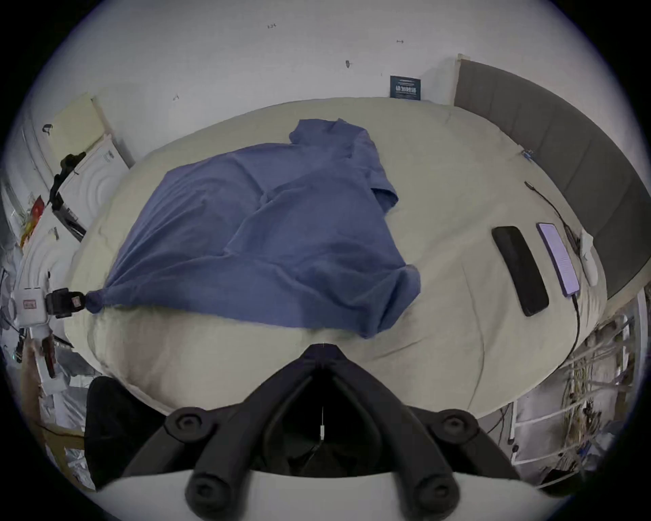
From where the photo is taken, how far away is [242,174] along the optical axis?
35.1cm

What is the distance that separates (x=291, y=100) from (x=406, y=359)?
1158mm

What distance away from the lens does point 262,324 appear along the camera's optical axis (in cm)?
20.3

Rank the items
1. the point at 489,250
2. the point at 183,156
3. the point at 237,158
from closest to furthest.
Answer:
the point at 489,250 → the point at 237,158 → the point at 183,156

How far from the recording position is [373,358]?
0.18 metres

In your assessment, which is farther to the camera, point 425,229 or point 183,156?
point 183,156

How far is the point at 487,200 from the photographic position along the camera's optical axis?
0.864ft

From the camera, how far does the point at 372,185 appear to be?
0.907 feet

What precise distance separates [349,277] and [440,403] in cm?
17.5

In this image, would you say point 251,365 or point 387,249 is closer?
point 251,365

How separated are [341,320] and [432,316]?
0.10 m

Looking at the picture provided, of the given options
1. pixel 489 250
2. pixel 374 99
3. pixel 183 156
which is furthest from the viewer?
pixel 374 99

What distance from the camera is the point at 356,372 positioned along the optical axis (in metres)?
0.07

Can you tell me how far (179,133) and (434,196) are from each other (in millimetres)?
1424

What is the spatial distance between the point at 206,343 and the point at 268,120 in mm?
740

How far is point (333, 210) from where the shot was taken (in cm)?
25.7

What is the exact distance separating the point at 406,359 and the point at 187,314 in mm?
278

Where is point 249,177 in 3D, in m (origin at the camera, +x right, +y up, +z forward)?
(-0.150, 0.164, 0.338)

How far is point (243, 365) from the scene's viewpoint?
0.595ft

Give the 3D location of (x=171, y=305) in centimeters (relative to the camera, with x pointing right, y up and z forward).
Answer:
(-22.6, -6.5, 21.8)

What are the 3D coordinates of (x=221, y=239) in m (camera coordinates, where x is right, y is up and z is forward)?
(-0.160, 0.032, 0.267)

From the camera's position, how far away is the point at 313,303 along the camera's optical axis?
0.670 feet

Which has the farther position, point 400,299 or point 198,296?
point 198,296
